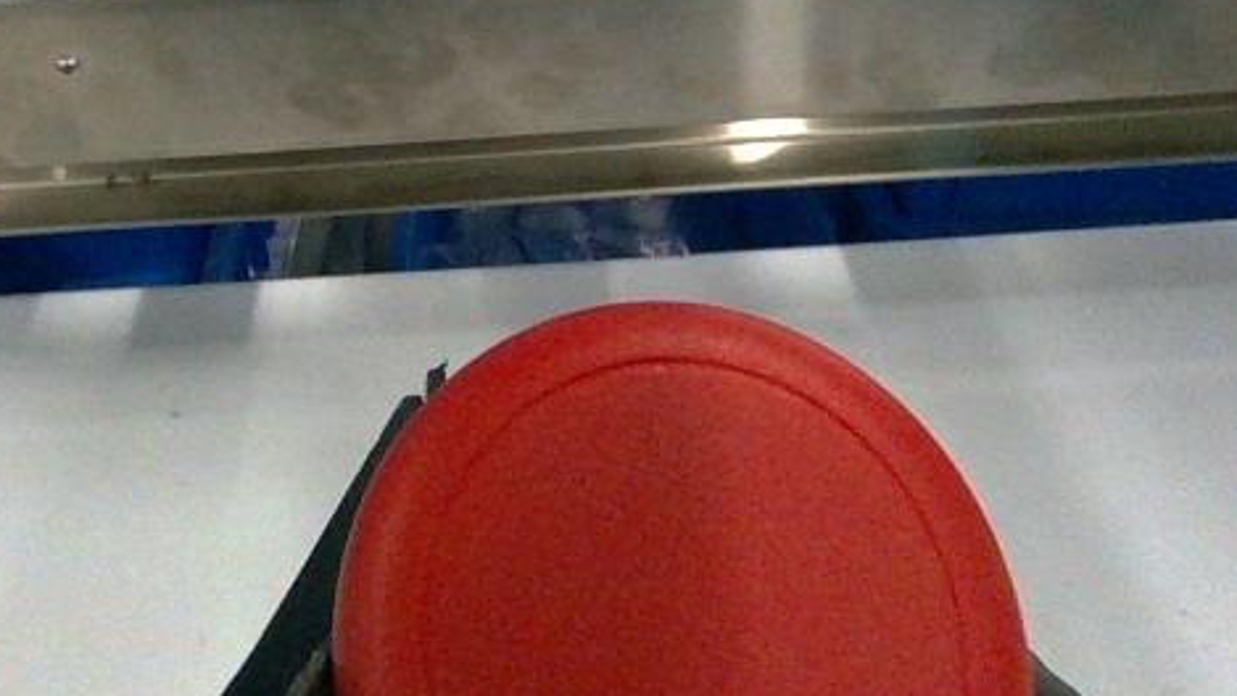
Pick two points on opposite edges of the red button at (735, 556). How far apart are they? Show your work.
Real size: about 4.1 cm
Edges: (344, 556), (1003, 556)
Size in the image = 1003 - 344 = 659 px
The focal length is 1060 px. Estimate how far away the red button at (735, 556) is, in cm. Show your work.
Distance = focal length * real size / size in the image = 1060 * 4.1 / 659 = 6.6 cm
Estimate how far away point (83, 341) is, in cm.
47.5
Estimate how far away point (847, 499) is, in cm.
6.4
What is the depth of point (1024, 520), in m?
0.384
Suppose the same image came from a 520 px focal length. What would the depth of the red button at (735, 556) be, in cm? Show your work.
Distance = focal length * real size / size in the image = 520 * 4.1 / 659 = 3.2 cm
